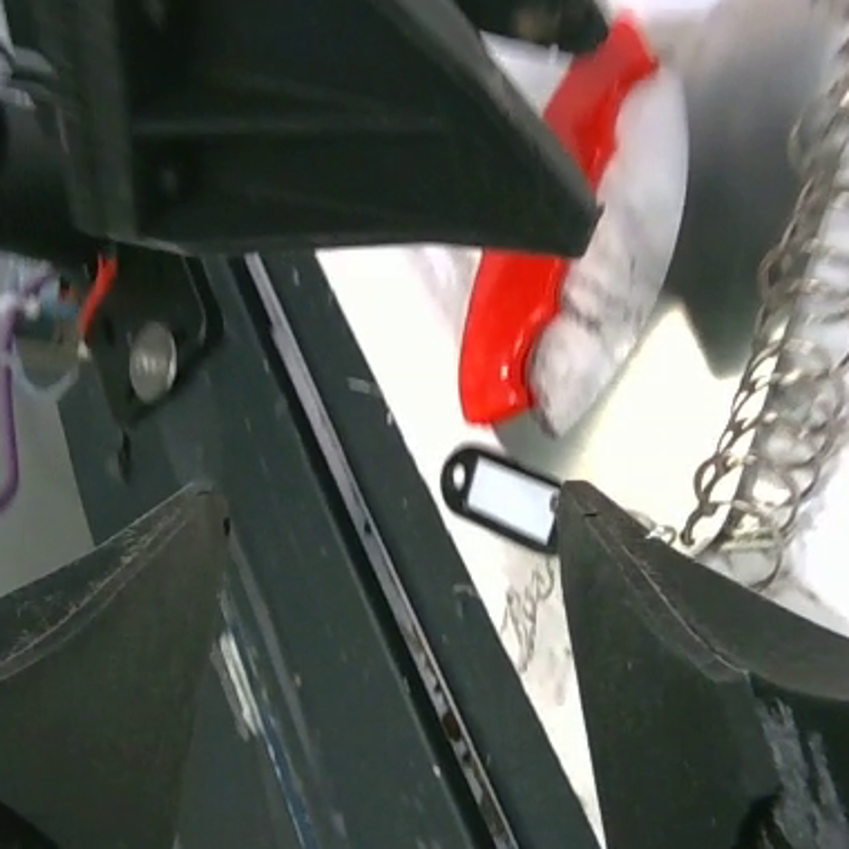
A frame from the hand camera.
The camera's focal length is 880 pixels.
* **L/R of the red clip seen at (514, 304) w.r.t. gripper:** right
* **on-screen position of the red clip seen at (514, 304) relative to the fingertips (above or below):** above
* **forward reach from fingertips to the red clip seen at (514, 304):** 0.093 m
